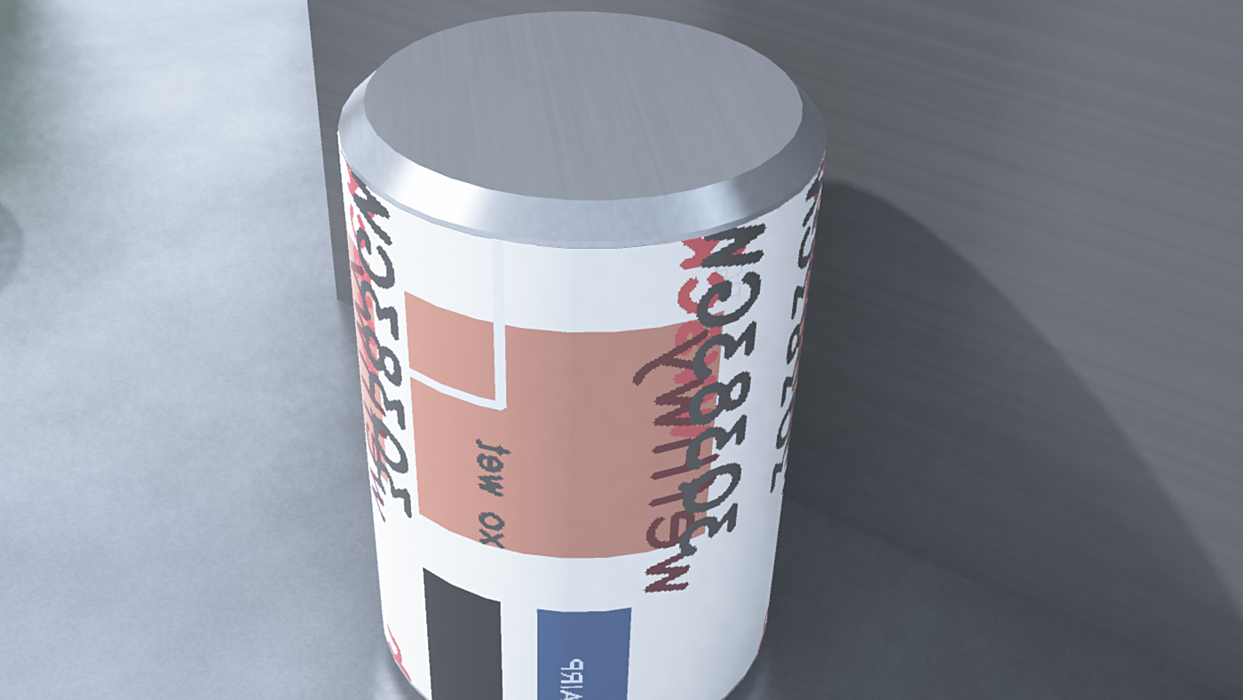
[request] Point <769, 505> is how far from the can at <578, 349> (mm)?
[reply] The distance is about 58 millimetres.
[request] Find the distance between point <1160, 550> and the camera. I need it in mm.
[reply] Roughly 258 millimetres from the viewpoint.
[request] Can you see whether point <769, 505> or point <513, 356> is farther from the camera?
[reply] That's point <769, 505>.
[request] From this vantage point, how far off is the can at <578, 349> (mm)?
[reply] Roughly 196 millimetres.
[request] please estimate depth for point <1083, 523>
I need it in mm.
[reply] 265 millimetres from the camera.
[request] Compare the depth of point <290, 227> and point <765, 439>. Which is farther?
[reply] Farther: point <290, 227>
[request] Give me the range from the camera to point <878, 193>. I need it in mm.
[reply] It's roughly 257 millimetres from the lens.
[request] Estimate the distance that separates point <513, 356> and point <1083, 523>. I need it in mm.
[reply] Straight line: 126 millimetres.
